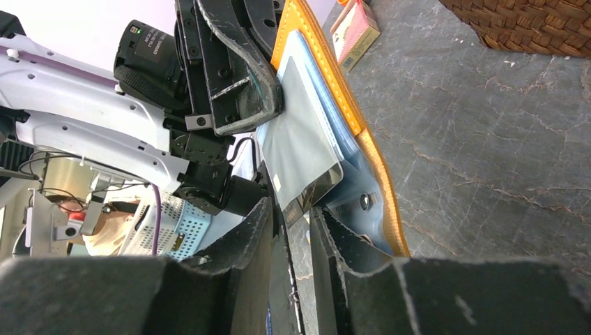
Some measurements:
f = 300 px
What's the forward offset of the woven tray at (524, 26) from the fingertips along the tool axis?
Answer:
Approx. 8.5 cm
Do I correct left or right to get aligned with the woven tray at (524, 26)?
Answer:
Right
